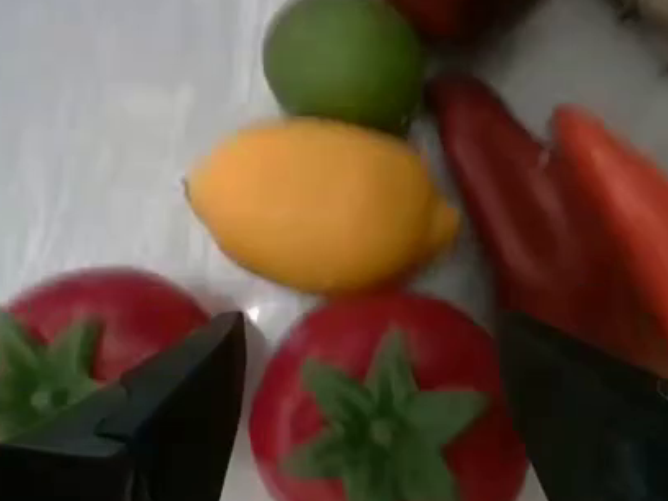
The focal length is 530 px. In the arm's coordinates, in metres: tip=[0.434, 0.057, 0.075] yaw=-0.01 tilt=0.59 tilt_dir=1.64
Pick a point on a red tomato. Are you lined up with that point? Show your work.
Red tomato: pixel (385, 421)
Going straight down, the gripper lands at: (367, 343)
Error right in the image: about 0.004 m
Error up in the image: about -0.017 m
Image right, in the arm's axes = (cos(yaw), sin(yaw)) = (cos(-0.01), sin(-0.01)) = (1.000, -0.010)
Image up, in the arm's axes = (-sin(yaw), cos(yaw)) = (0.010, 1.000)
Move = error right * image right + error up * image up = 0.004 * (1.000, -0.010) + (-0.017) * (0.010, 1.000) = (0.004, -0.017) m
New position = tip + move = (0.434, 0.057) + (0.004, -0.017) = (0.438, 0.040) m
Length of the move = sqrt(0.004^2 + (-0.017)^2) = 0.017 m
Lined up (within 0.02 m)? 0.017 < 0.02, so yes
